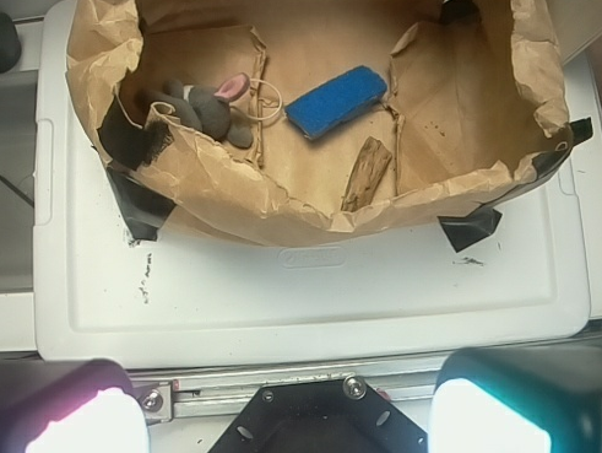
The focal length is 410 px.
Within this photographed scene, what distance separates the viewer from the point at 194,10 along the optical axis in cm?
30.5

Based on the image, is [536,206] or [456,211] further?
[536,206]

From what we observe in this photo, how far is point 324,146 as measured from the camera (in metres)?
0.308

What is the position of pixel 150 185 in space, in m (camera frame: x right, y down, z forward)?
(-0.071, -0.019, 0.188)

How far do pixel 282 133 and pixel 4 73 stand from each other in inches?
10.00

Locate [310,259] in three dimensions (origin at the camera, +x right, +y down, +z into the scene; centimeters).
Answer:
(0.7, 2.4, 29.8)

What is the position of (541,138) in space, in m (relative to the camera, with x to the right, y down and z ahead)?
(0.117, -0.043, 0.200)

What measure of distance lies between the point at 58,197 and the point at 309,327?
220mm

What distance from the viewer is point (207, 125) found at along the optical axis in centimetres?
27.9

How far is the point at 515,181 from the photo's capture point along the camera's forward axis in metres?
0.174

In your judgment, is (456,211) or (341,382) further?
(341,382)

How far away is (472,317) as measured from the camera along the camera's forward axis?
295mm

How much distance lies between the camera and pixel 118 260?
0.296 meters

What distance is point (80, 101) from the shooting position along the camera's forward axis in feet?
0.629

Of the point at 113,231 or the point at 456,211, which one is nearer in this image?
the point at 456,211

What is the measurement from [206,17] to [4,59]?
18.1 cm

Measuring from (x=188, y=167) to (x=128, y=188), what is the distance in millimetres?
72

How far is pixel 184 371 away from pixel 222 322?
46 mm

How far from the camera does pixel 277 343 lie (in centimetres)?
28.9

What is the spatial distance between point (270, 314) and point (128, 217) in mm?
122

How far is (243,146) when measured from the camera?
0.295 m
